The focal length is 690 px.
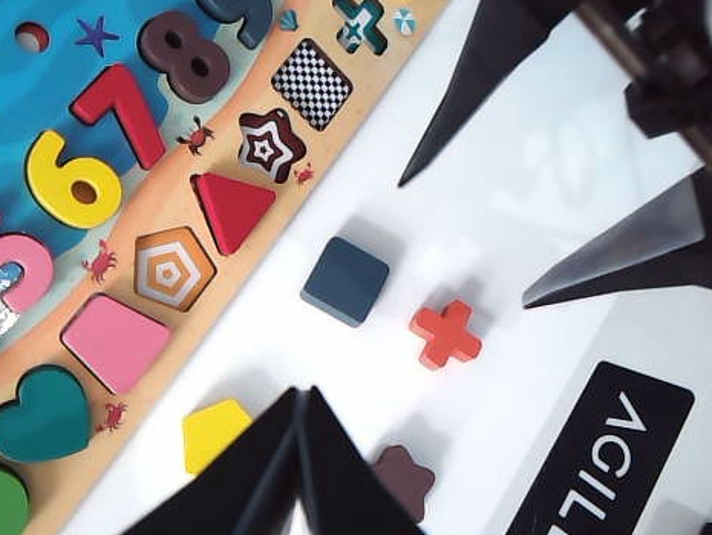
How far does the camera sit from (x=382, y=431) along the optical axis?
327 mm

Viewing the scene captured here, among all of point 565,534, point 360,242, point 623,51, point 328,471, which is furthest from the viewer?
point 565,534

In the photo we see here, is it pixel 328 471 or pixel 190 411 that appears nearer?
pixel 328 471

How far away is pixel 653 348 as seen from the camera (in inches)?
17.67

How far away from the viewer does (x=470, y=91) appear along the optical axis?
0.232 m

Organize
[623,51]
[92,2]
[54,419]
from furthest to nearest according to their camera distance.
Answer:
[92,2], [54,419], [623,51]

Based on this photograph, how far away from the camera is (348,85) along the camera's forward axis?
0.367m

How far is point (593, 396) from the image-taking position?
1.396ft

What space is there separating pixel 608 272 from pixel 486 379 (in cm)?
14.2

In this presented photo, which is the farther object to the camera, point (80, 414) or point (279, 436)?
point (80, 414)

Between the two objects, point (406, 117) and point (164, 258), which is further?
point (406, 117)

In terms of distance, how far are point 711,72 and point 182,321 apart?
0.221m

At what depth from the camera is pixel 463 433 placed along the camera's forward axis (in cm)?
34.2

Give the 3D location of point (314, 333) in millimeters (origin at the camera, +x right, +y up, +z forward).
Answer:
(-20, -32, 334)

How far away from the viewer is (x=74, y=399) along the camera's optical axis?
277 millimetres

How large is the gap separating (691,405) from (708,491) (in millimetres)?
54

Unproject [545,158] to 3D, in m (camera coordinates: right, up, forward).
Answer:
(0.109, 0.062, 0.408)

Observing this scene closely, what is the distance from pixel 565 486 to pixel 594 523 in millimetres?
28

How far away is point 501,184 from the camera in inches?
15.49

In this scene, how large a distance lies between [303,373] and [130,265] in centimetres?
9.3

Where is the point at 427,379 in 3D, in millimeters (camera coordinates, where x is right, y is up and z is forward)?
(36, -56, 346)

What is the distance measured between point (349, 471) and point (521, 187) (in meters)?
0.332

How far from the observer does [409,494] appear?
0.317 meters
